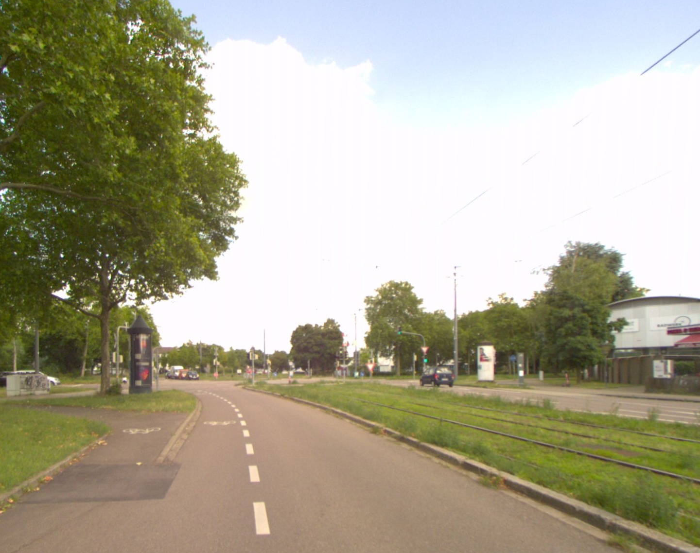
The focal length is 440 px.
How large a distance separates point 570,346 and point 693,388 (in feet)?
36.9

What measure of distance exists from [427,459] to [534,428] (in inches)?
238

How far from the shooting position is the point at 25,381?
81.2ft

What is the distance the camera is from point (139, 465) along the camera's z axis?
6607 millimetres

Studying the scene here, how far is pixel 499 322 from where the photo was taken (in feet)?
223

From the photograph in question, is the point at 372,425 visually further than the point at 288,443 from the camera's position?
Yes

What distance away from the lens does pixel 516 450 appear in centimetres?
904

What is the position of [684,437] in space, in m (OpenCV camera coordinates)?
(7.02, 3.61, 10.94)

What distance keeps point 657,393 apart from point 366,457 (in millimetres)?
28061

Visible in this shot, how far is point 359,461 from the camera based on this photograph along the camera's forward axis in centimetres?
732

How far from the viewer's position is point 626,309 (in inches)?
2460

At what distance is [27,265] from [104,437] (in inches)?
562

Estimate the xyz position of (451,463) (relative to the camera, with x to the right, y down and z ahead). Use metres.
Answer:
(1.52, 2.88, 6.90)

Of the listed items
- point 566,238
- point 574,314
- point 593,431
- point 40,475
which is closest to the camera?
point 40,475

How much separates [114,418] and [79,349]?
57.6 metres

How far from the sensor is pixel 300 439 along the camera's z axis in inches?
376

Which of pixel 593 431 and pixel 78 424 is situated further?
pixel 593 431

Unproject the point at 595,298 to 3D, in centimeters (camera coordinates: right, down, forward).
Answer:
(1880, 234, 4123)

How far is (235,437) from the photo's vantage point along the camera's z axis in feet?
31.9

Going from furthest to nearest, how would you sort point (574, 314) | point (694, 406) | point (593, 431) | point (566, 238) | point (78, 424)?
1. point (566, 238)
2. point (574, 314)
3. point (694, 406)
4. point (593, 431)
5. point (78, 424)

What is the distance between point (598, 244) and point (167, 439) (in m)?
69.0

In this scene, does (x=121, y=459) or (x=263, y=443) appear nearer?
(x=121, y=459)

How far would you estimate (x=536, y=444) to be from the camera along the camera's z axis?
974cm
